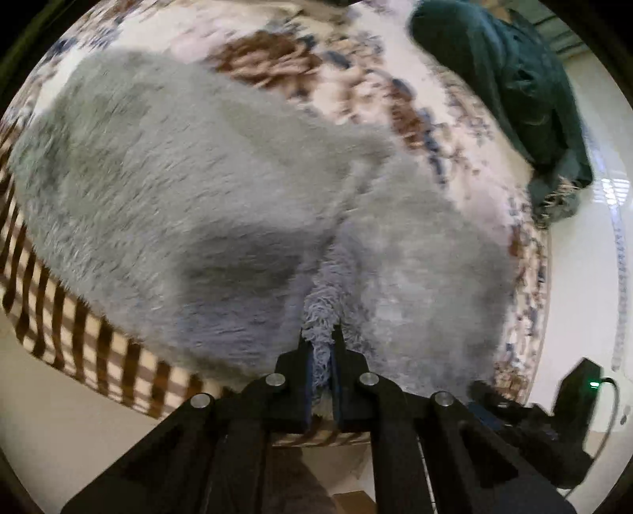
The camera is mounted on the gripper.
**Question:** The floral bed cover at column 368, row 79 vs the grey fluffy pants at column 190, row 190: is the first one farther from the camera? (Y/N)
**Answer:** Y

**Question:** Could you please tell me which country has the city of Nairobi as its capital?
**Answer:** Nairobi is the capital of Kenya.

**Question:** For this image, is the surface at column 381, row 295 less than 56 centimetres away from the camera? (Y/N)
**Answer:** Y

**Question:** Find the depth of the surface at column 152, row 408.
**Answer:** 16.0 centimetres

**Question:** From where this photo was taken, how far away is the surface at column 141, row 371?
**Answer:** 15.6 centimetres

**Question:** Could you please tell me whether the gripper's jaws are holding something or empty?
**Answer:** Holding grey fluffy fabric

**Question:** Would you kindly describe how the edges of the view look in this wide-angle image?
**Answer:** Curved, with dark corners

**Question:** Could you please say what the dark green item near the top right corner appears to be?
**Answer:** A garment or piece of cloth

